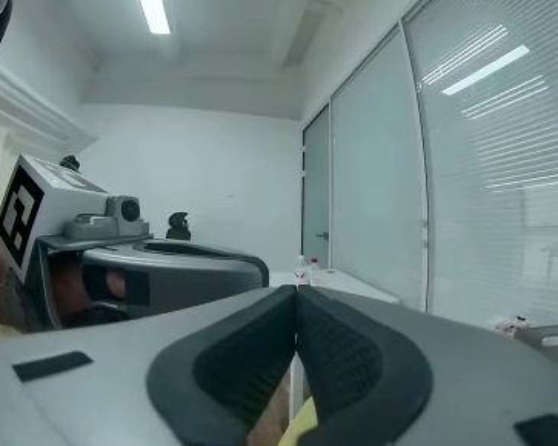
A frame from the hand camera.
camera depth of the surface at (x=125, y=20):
183.3 cm
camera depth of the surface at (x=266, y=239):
292.1 cm
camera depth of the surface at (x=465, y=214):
79.6 cm
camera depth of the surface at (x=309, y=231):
270.1 cm
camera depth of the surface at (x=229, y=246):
283.3 cm
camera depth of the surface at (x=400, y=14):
91.1 cm
